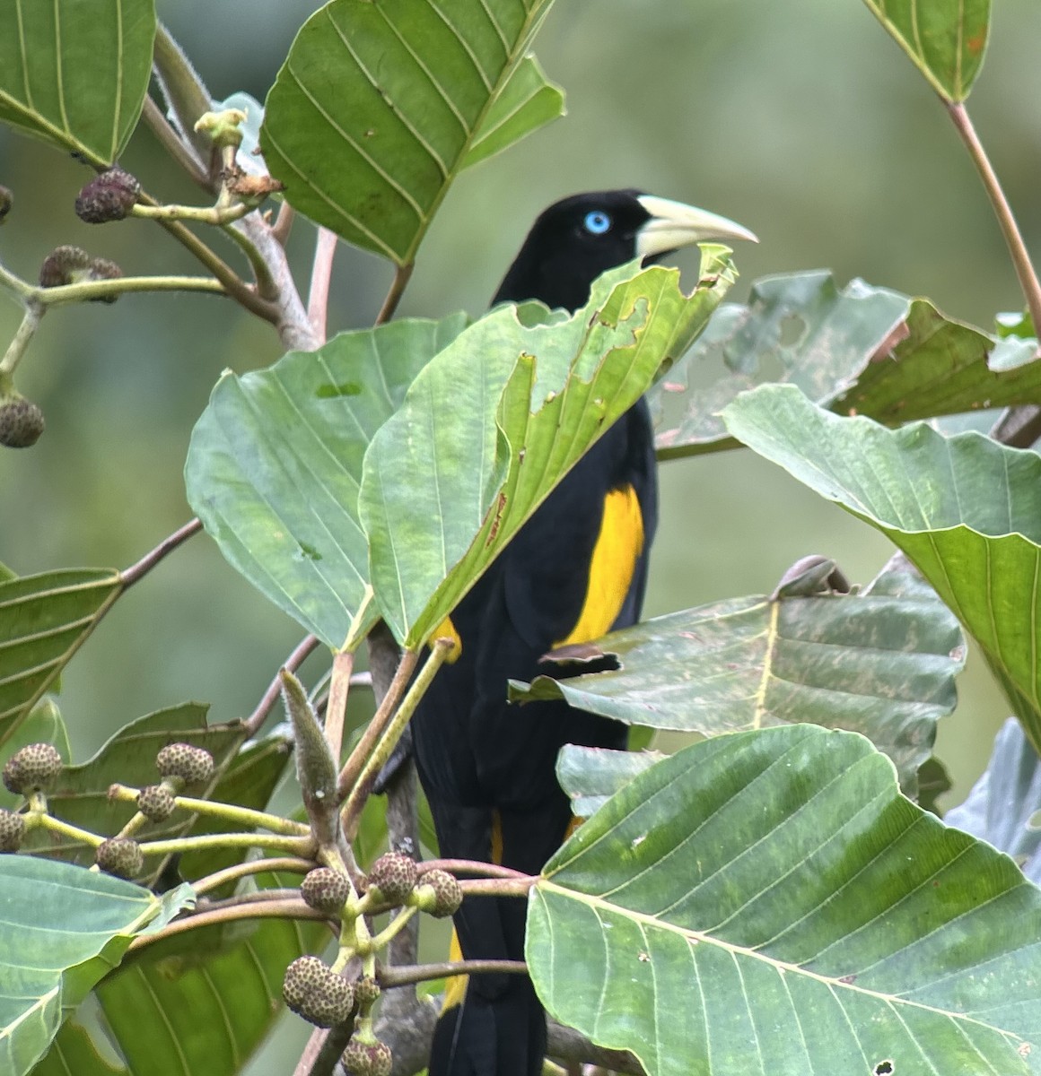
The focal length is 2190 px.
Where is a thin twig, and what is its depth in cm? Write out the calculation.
Pixel: (231, 916)
Endpoints: (131, 942), (323, 913)
Apparent span = √((323 - 131)² + (942 - 913)²) = 194 px
True span ≈ 5.4 cm
Depth = focal length · true span / apparent span = 2190 · 5.4 / 194 = 61.0 cm
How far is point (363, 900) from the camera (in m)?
0.59
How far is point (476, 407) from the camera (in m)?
0.68
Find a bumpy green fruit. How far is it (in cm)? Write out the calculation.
Pixel: (317, 992)
Endpoints: (286, 967), (346, 1017)
Apparent span = √((346 - 286)² + (1017 - 967)²) = 78 px
True span ≈ 2.0 cm
Depth = focal length · true span / apparent span = 2190 · 2.0 / 78 = 56.2 cm
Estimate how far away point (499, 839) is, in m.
0.90
